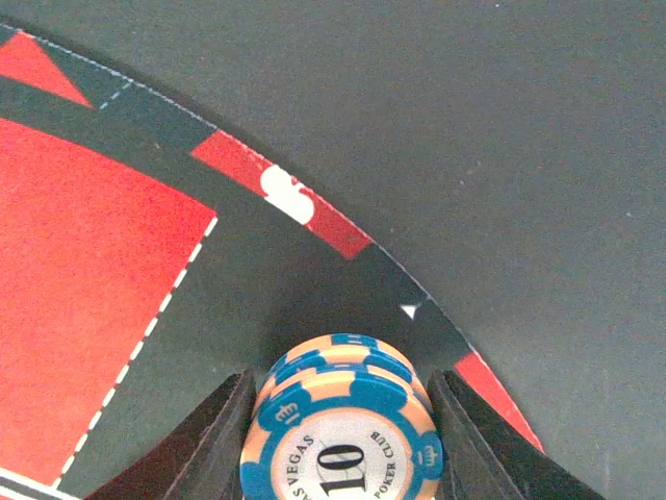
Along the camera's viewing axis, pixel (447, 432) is 78mm out.
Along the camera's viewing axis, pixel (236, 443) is 79mm out.
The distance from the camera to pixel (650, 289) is 111mm.
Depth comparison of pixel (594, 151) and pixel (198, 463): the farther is pixel (594, 151).
